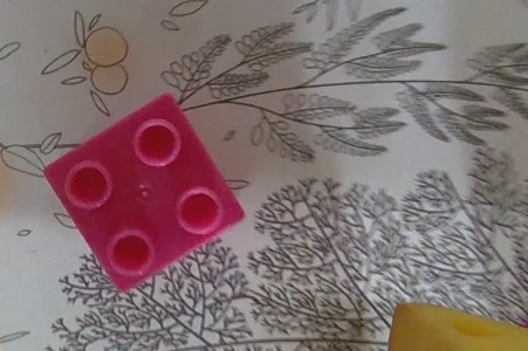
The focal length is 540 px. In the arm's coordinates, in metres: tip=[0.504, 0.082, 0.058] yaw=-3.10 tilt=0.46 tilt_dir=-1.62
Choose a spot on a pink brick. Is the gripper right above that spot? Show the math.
Pink brick: at (143, 189)
Spot straight below the gripper: (185, 276)
Error right in the image ≈ -0.009 m
Error up in the image ≈ 0.023 m
Image right, in the arm's axes = (cos(yaw), sin(yaw)) = (cos(-3.10), sin(-3.10)) = (-0.999, -0.042)
Image up, in the arm's axes = (-sin(yaw), cos(yaw)) = (0.042, -0.999)
Move = error right × image right + error up × image up = -0.009 × (-0.999, -0.042) + 0.023 × (0.042, -0.999) = (0.010, -0.023) m
Target = tip + move = (0.504, 0.082) + (0.010, -0.023) = (0.514, 0.059) m
Length of the move = √(0.010² + (-0.023)²) = 0.025 m
Lined up (within 0.02 m)? 0.025 ≥ 0.02, so no
